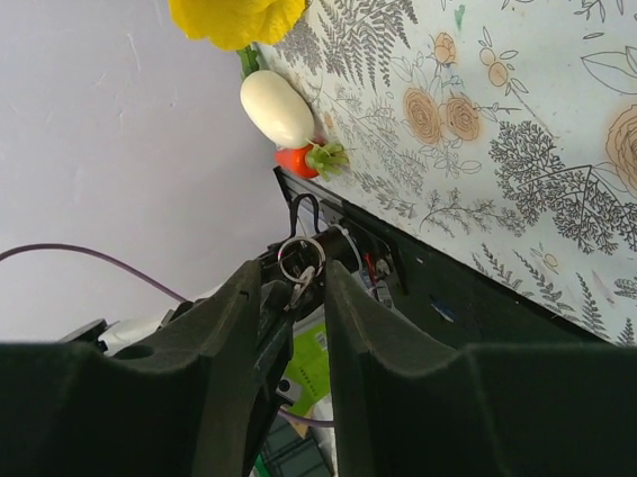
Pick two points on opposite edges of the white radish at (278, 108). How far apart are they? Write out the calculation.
Real size ~ 5.8 cm
Opposite edges: (257, 128), (296, 92)
Size in the image = sqrt((296 - 257)**2 + (128 - 92)**2) = 53 px
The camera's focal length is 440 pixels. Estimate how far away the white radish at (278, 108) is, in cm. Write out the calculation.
Depth = focal length * real size / size in the image = 440 * 5.8 / 53 = 48.2 cm
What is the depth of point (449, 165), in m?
0.284
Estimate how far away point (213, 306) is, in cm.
10.0
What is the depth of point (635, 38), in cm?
14.5
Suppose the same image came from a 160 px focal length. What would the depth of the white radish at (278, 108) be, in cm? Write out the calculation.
Depth = focal length * real size / size in the image = 160 * 5.8 / 53 = 17.5 cm
